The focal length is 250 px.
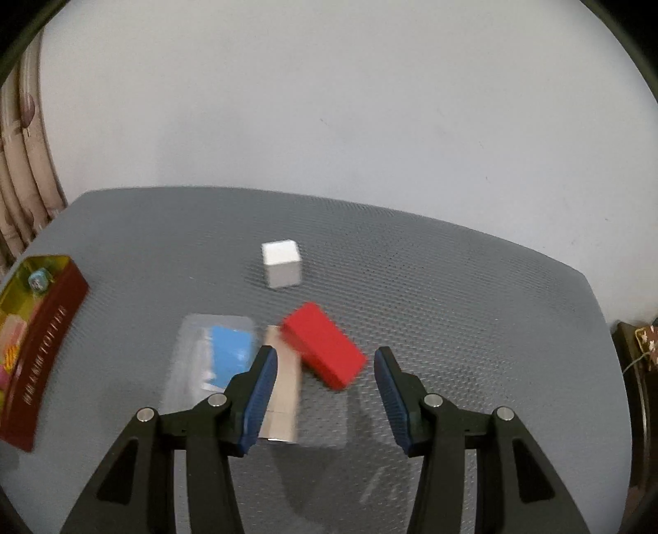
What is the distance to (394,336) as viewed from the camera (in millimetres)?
202

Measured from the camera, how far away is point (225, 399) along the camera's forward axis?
0.076 meters

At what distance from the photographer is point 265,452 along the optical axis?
140 millimetres

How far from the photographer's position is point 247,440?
6.6cm

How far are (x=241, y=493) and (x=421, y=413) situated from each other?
5.46 inches

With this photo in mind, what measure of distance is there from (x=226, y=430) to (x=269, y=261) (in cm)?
16.0

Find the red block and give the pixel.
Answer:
(325, 345)

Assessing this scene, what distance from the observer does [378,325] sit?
8.23 inches

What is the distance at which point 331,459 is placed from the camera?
14.0 cm

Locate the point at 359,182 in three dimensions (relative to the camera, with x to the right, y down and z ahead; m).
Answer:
(0.049, -0.141, 0.327)

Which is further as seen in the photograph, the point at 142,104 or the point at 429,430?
the point at 142,104

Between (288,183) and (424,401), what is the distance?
1.117 feet

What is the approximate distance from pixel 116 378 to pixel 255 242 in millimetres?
201

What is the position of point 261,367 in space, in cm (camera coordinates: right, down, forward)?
(-2.6, 3.4, 9.8)

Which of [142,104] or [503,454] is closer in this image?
[503,454]

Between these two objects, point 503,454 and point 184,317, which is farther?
point 184,317

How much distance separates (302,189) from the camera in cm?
34.7

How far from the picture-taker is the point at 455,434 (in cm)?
5.7
